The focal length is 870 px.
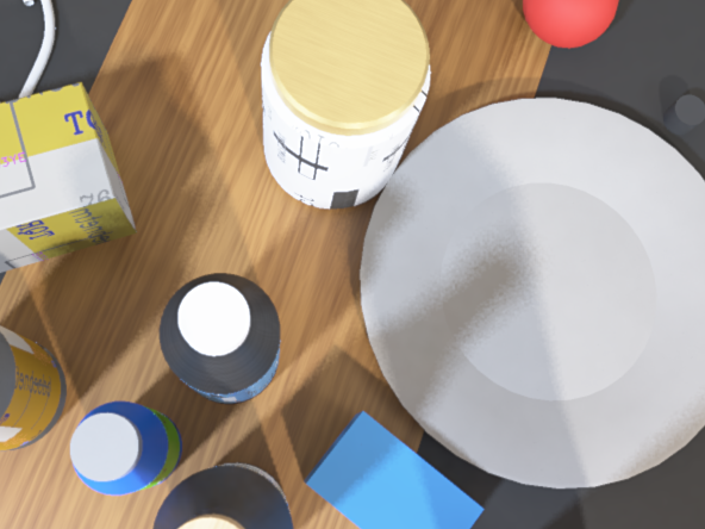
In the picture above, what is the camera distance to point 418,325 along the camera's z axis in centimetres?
52.6

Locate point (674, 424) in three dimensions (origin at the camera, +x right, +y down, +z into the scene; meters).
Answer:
(0.192, 0.096, 0.521)

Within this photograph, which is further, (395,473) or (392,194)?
(392,194)

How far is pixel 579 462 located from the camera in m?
0.51

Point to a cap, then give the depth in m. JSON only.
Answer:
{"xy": [685, 114], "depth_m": 0.563}

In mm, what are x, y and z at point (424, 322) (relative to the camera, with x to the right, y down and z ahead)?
(44, 35, 529)

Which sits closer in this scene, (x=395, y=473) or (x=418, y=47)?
(x=418, y=47)

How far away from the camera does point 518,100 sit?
553mm

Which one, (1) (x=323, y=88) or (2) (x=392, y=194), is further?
(2) (x=392, y=194)

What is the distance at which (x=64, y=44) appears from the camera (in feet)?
1.82

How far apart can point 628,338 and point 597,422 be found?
5.7 centimetres

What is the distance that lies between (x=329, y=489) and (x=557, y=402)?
6.08 inches

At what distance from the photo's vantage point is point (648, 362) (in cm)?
53.9

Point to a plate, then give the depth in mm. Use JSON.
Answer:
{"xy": [554, 293], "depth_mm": 545}

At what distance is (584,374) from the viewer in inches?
21.08

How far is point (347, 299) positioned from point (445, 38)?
18.8 centimetres

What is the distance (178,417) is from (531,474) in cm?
20.9

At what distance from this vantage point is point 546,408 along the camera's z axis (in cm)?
52.7

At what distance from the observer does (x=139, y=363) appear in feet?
1.70
